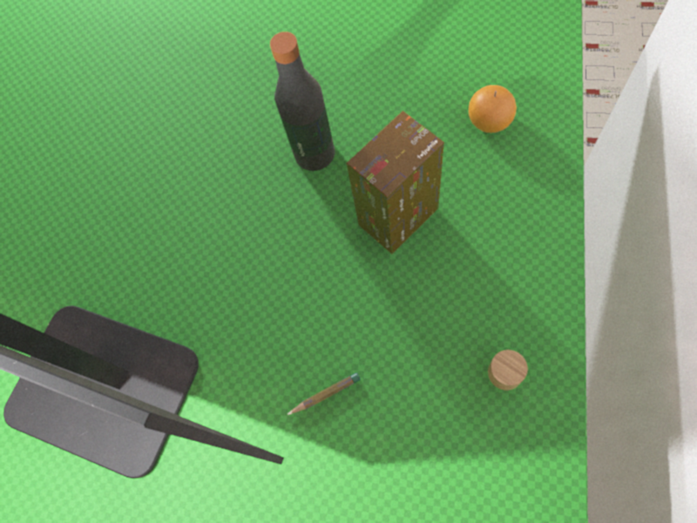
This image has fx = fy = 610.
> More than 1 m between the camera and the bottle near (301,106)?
no
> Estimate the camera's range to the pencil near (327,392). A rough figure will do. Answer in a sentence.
The depth is 0.75 m.
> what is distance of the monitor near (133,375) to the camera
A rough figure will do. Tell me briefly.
About 0.78 m.
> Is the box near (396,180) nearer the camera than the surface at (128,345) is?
yes
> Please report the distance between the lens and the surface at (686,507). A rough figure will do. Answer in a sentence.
That's 0.74 m.
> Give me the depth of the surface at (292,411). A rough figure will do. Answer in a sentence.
I'd say 0.75 m.
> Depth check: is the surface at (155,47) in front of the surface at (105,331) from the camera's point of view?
no
